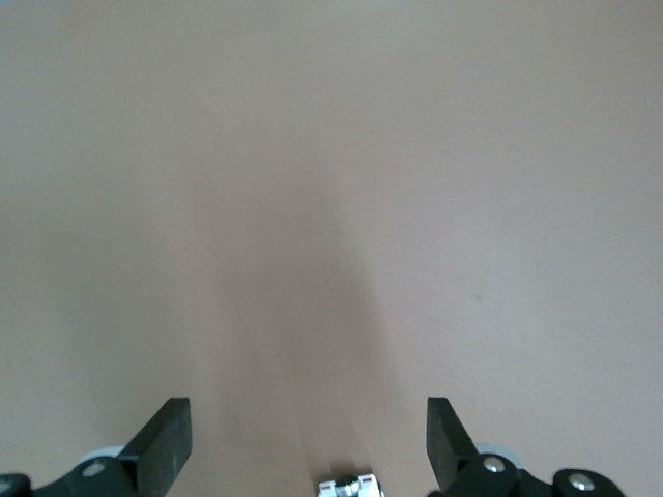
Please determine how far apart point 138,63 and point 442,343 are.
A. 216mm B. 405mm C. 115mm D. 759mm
B. 405mm
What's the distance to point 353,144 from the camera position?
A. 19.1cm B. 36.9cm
B. 36.9cm
